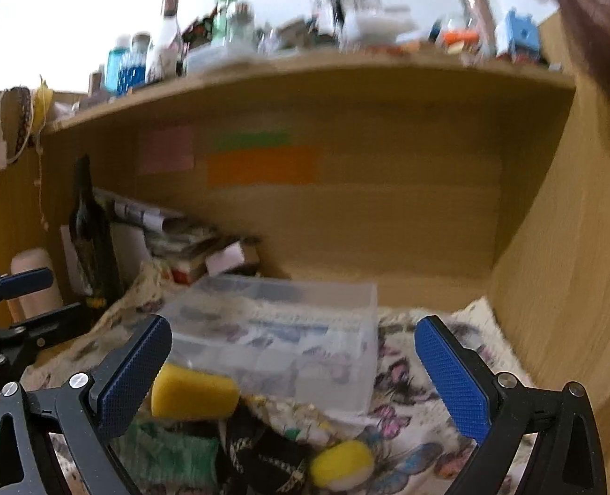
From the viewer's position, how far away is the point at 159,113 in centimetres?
36.4

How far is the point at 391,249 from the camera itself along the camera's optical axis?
0.480m

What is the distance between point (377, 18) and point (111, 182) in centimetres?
61.6

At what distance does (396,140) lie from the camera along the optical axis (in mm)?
424

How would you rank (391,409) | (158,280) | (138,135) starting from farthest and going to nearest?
(138,135) → (158,280) → (391,409)

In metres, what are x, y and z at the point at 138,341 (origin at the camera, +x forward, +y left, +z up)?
(0.083, 0.056, -0.032)

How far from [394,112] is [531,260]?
11.95 inches

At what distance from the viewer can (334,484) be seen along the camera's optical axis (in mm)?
155

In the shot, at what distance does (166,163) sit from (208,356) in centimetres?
41.4

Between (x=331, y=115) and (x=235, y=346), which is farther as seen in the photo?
(x=331, y=115)

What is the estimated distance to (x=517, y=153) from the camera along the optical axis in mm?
331

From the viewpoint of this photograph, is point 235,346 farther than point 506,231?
No

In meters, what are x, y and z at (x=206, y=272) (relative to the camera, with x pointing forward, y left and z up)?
(0.494, 0.175, -0.045)

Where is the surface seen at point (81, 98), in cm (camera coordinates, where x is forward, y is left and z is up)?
(39.6, 45.2, 30.0)

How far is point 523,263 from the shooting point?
1.068ft

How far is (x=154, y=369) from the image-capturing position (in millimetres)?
85

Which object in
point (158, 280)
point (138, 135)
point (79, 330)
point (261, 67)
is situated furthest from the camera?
point (138, 135)

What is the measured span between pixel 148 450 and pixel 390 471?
0.186m

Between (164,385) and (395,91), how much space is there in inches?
15.38

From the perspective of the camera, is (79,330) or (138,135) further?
(138,135)

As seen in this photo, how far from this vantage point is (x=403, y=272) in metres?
0.488

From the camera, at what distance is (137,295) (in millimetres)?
435

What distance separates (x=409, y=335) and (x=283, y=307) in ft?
0.639
